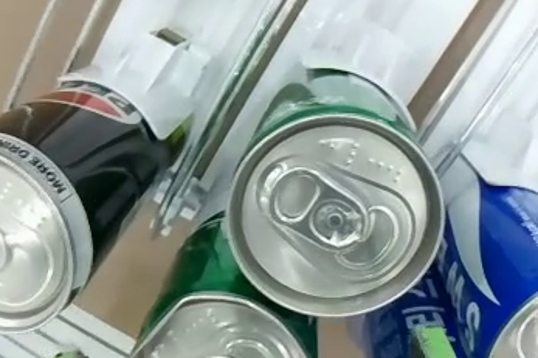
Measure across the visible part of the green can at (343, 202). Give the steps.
Real size ≈ 5.0 cm
Endpoints: (247, 153), (436, 250)
Apparent size = sqrt((436 - 247)^2 + (250 - 153)^2) = 212 px
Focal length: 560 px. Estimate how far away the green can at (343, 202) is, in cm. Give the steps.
Depth = focal length * real size / apparent size = 560 * 5.0 / 212 = 13.2 cm
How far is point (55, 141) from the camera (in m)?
0.14
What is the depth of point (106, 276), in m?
0.30
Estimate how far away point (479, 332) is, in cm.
15.0
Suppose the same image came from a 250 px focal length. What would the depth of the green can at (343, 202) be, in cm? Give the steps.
Depth = focal length * real size / apparent size = 250 * 5.0 / 212 = 5.9 cm
